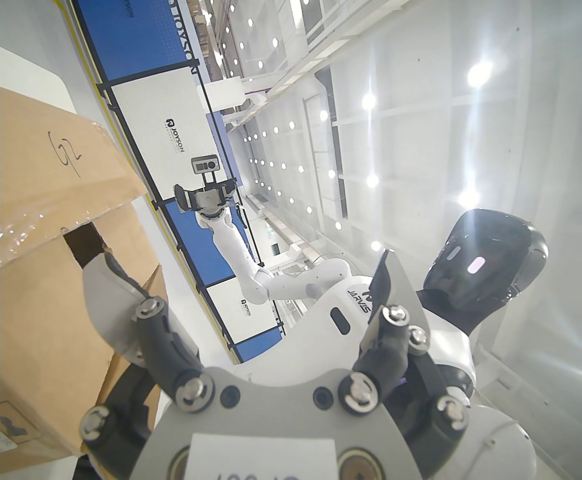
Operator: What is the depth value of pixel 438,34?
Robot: 279 cm
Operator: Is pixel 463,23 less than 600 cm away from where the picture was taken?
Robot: Yes
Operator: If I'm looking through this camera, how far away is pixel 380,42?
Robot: 345 cm
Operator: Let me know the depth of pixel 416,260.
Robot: 454 cm
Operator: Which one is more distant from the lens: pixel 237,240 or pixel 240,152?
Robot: Pixel 240,152
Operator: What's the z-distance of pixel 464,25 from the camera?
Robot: 250 cm
